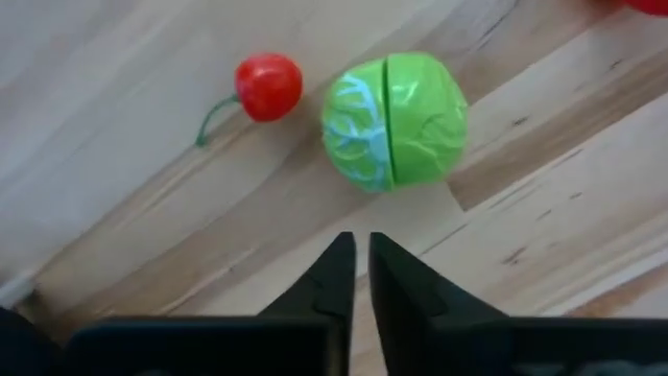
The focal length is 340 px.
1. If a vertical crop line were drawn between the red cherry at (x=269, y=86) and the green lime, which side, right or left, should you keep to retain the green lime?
Right
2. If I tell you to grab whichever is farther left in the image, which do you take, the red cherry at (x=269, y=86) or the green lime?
The red cherry
